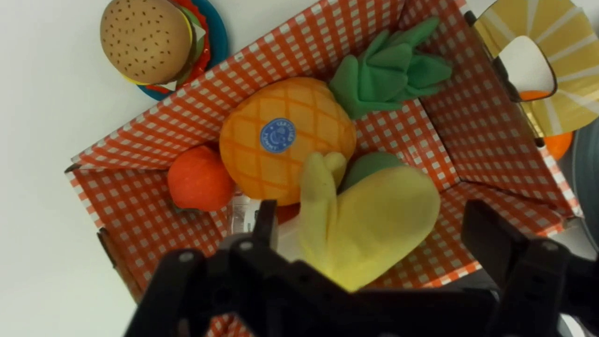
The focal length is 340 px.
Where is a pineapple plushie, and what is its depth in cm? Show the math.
Location: (290, 123)
Edges: (235, 180), (437, 18)
Size in pixels = sqrt((437 - 235)^2 + (180 - 18)^2) = 259 px
Physical size: about 16.1 cm
Depth = focal length * physical size / size in pixels = 340 * 16.1 / 259 = 21.1 cm
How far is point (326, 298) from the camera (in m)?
0.085
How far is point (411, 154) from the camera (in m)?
0.283
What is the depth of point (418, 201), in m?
0.183
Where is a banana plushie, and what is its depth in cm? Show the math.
Location: (362, 226)
Edges: (299, 214), (425, 237)
Size in pixels = sqrt((425 - 299)^2 + (237 - 214)^2) = 128 px
Physical size: about 7.0 cm
Depth = focal length * physical size / size in pixels = 340 * 7.0 / 128 = 18.6 cm
